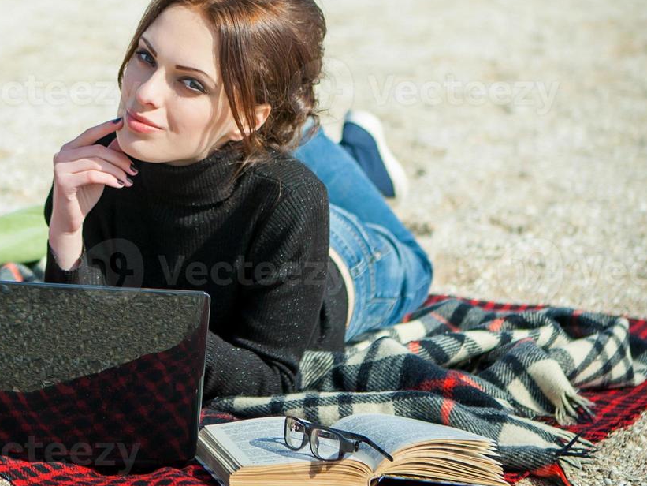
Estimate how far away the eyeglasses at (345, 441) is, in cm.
267.2
